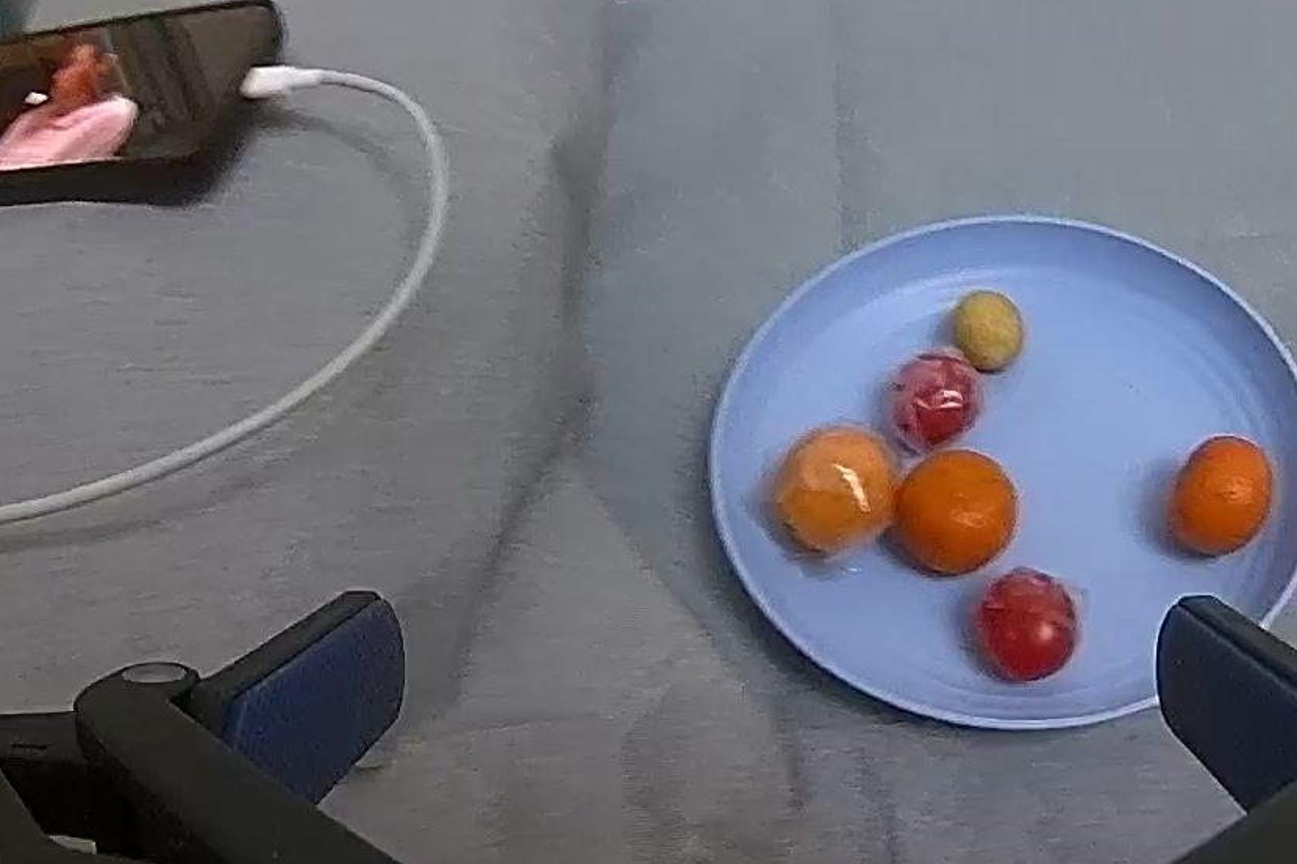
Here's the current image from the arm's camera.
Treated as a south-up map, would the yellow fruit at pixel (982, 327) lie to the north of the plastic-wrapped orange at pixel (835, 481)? no
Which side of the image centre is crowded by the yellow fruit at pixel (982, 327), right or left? right
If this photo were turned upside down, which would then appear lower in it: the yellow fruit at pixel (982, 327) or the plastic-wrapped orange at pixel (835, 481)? the yellow fruit
